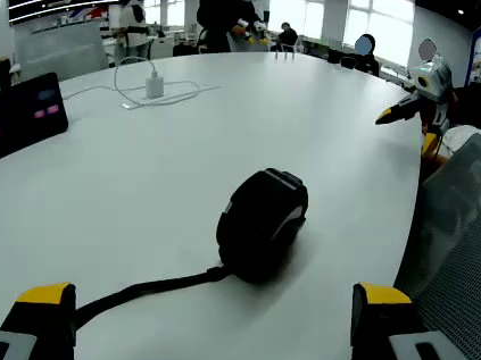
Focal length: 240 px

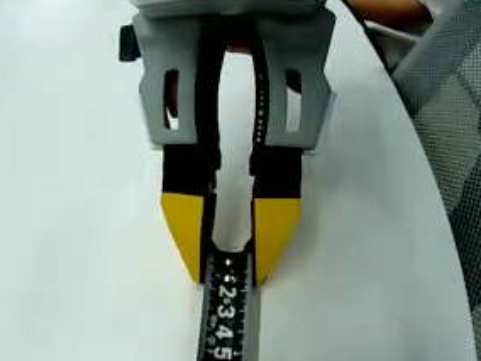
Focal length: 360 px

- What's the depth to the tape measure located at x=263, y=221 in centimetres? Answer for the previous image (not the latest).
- 17.1 centimetres.
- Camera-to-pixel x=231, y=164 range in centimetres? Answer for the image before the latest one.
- 36.3 centimetres.
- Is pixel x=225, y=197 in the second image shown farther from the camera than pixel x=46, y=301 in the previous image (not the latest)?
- Yes.
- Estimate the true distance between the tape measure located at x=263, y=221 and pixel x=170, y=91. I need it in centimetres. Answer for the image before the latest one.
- 58.7 centimetres.
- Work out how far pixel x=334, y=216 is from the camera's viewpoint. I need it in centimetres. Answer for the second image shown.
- 21.6 centimetres.
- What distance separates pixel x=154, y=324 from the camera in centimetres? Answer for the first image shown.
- 16.1 centimetres.
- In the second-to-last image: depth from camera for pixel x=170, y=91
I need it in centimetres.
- 63.7 centimetres.
